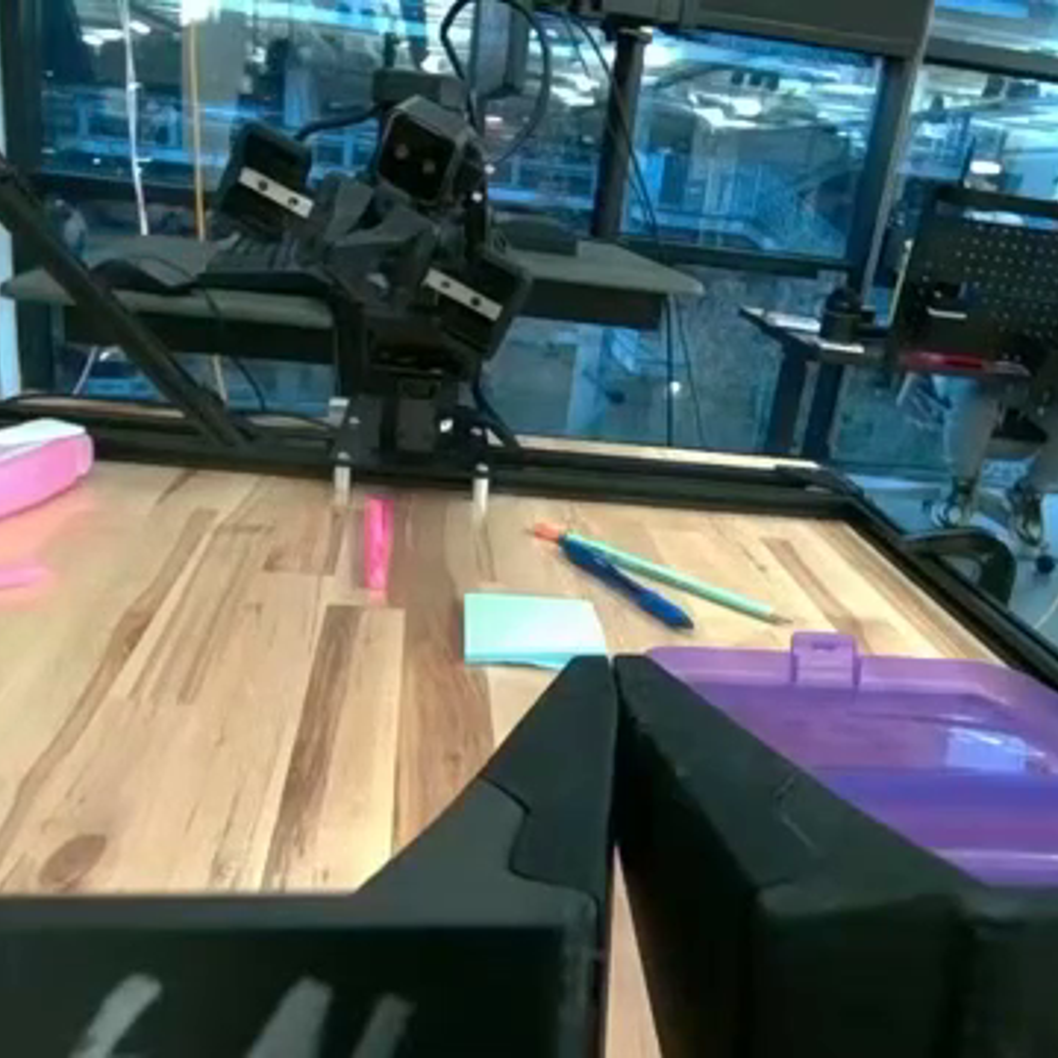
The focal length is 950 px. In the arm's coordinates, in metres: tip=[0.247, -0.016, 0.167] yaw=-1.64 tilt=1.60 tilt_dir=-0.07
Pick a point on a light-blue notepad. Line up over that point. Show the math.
Light-blue notepad: pixel (527, 630)
Where the gripper would land: below the image
Gap right in the image ≈ 0.013 m
Gap up in the image ≈ 0.382 m
Image right, in the arm's axes = (cos(yaw), sin(yaw)) = (cos(-1.64), sin(-1.64)) = (-0.069, -0.998)
Image up, in the arm's axes = (-sin(yaw), cos(yaw)) = (0.998, -0.069)
Move = gap right · image right + gap up · image up = 0.013 · (-0.069, -0.998) + 0.382 · (0.998, -0.069) = (0.380, -0.039) m
Target = tip + move = (0.247, -0.016) + (0.380, -0.039) = (0.627, -0.055) m
Distance to move = √(0.380² + (-0.039)²) = 0.382 m
Lined up before the move (within 0.02 m)? 0.382 ≥ 0.02, so no
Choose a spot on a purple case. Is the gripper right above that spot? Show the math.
Purple case: pixel (886, 715)
Where the gripper would land: below the image
Gap right in the image ≈ 0.201 m
Gap up in the image ≈ 0.338 m
Image right, in the arm's axes = (cos(yaw), sin(yaw)) = (cos(-1.64), sin(-1.64)) = (-0.069, -0.998)
Image up, in the arm's axes = (-sin(yaw), cos(yaw)) = (0.998, -0.069)
Move = gap right · image right + gap up · image up = 0.201 · (-0.069, -0.998) + 0.338 · (0.998, -0.069) = (0.323, -0.224) m
Target = tip + move = (0.247, -0.016) + (0.323, -0.224) = (0.570, -0.240) m
Distance to move = √(0.323² + (-0.224)²) = 0.393 m
Lined up (within 0.02 m)? 0.393 ≥ 0.02, so no
